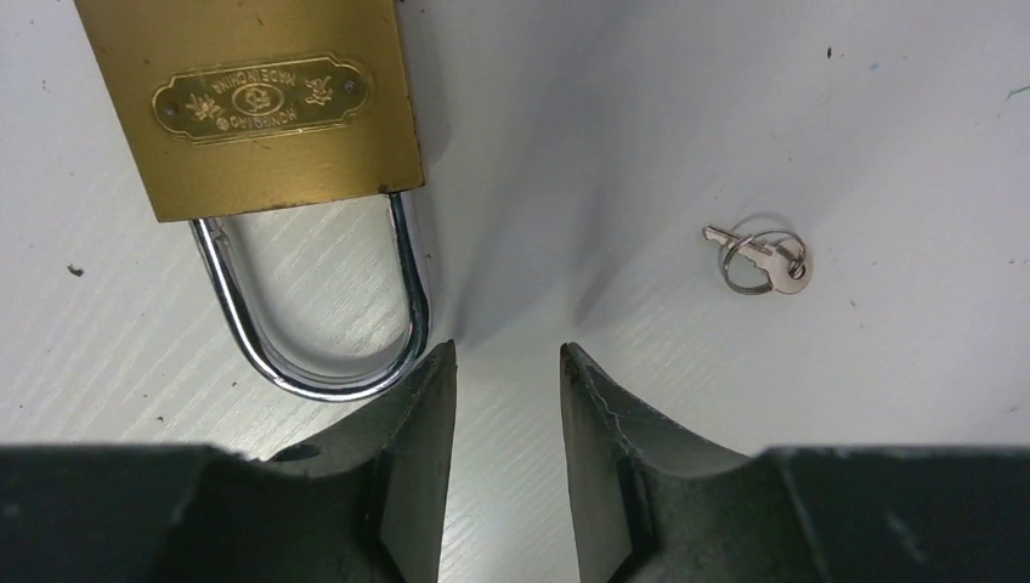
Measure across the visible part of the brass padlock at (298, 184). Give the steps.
Actual span ≈ 6.4 cm
Edges: (154, 210), (421, 163)
Span in pixels = √((421 - 154)² + (210 - 163)²) = 271 px
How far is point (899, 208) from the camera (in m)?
0.149
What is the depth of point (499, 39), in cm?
12.8
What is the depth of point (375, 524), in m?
0.061
